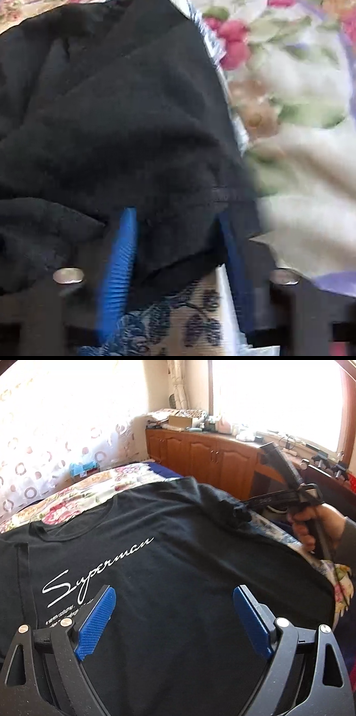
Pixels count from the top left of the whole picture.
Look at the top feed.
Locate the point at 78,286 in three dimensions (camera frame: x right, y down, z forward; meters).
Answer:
(-0.024, 0.028, 0.076)

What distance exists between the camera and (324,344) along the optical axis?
0.187 ft

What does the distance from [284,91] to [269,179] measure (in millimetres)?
158

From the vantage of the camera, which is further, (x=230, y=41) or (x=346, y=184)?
(x=230, y=41)

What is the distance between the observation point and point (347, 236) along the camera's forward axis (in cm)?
35.7

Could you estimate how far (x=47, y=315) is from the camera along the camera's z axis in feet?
0.213

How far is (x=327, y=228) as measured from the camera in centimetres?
37.2

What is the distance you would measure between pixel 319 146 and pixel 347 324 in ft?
1.309

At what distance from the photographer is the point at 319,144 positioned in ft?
1.399

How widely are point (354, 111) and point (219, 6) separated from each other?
0.400 metres

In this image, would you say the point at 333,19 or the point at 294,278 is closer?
the point at 294,278

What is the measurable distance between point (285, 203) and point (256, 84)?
217 millimetres

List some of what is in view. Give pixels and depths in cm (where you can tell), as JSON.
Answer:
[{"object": "floral blanket", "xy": [308, 145], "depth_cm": 43.2}, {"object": "blue-flowered cloth", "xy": [157, 353]}, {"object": "t-shirt", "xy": [74, 119]}]

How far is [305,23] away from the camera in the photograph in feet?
1.798

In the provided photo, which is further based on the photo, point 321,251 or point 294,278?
point 321,251

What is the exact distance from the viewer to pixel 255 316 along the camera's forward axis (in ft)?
0.231

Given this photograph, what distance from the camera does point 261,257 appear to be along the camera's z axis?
88mm

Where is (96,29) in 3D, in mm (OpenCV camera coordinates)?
(-69, -123, 247)
